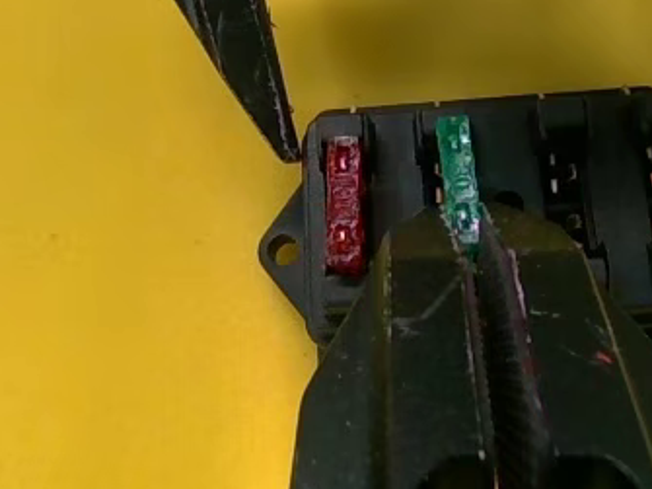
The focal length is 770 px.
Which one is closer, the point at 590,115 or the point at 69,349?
the point at 590,115

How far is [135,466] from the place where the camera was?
5.59 inches

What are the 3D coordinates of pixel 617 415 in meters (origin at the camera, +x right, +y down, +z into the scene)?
(0.024, 0.014, 0.062)

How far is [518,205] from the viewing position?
0.403 ft

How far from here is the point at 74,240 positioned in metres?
0.15

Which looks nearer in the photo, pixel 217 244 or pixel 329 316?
pixel 329 316

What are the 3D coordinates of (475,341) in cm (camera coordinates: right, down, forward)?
(1.3, 0.9, 6.8)

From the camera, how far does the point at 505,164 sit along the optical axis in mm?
122

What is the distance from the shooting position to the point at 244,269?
0.14 metres

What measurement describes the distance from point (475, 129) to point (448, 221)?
3.5 cm

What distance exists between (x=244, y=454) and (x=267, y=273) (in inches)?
1.25

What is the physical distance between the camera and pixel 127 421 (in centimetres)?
14.4

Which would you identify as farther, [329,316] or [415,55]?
[415,55]

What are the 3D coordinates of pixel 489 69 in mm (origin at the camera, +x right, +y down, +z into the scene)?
(33, -35, 148)

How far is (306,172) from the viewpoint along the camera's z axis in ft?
0.42

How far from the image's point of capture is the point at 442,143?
4.41 inches

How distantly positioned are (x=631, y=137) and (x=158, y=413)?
9.6 centimetres

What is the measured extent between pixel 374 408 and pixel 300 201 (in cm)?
7.5

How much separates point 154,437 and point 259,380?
0.069ft

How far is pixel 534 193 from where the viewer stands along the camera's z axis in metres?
0.12

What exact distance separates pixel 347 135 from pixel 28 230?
7.0cm
